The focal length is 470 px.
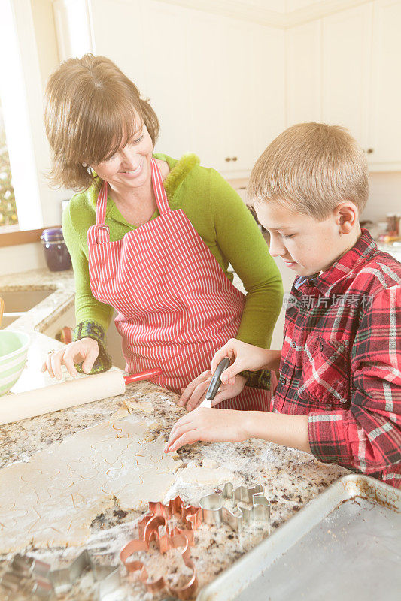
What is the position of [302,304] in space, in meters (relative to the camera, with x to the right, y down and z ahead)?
(0.18, 0.01, 0.84)

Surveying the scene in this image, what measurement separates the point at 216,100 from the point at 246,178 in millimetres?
541

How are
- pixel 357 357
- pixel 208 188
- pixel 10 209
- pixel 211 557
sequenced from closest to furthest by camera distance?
pixel 211 557, pixel 357 357, pixel 208 188, pixel 10 209

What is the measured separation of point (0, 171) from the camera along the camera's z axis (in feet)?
8.15

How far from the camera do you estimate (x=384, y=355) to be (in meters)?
0.62

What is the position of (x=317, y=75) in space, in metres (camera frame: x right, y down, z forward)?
(0.72, -1.38, 2.88)

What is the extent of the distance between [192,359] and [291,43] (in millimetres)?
2563

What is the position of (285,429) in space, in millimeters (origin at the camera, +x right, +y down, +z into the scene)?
(122, 185, 673)

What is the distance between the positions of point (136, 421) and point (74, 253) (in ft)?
1.89

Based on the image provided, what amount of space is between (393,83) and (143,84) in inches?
54.6

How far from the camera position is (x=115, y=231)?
1.15 meters

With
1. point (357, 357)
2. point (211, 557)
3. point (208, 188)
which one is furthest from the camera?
point (208, 188)

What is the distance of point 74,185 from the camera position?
1.12 meters

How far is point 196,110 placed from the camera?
2547 mm

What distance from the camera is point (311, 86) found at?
115 inches

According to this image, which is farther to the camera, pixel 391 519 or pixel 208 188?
pixel 208 188

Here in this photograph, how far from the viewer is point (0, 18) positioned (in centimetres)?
215

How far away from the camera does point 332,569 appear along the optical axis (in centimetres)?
48

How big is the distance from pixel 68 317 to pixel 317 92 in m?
2.10

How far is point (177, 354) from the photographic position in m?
1.15

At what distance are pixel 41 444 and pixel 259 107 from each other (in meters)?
2.62

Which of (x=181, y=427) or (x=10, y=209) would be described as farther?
(x=10, y=209)

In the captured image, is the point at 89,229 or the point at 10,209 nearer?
the point at 89,229
